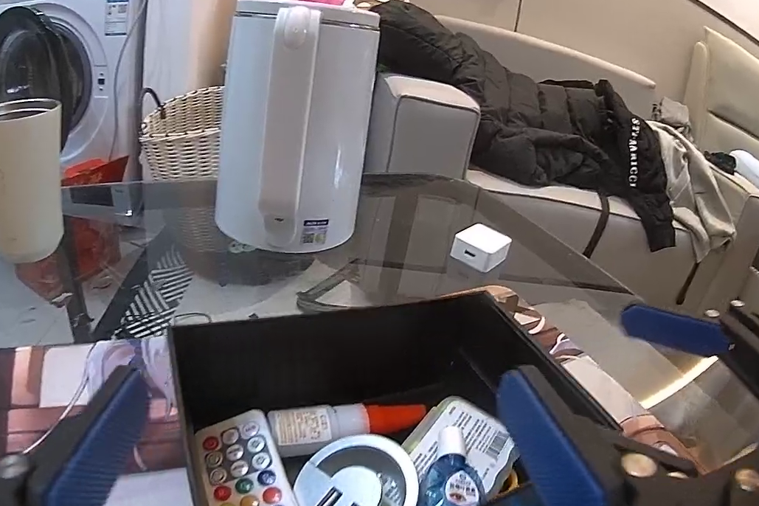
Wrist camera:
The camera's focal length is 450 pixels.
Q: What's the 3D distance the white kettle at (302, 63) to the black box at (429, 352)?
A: 8.0 inches
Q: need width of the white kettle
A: 5.2 inches
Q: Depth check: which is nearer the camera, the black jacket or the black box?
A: The black box
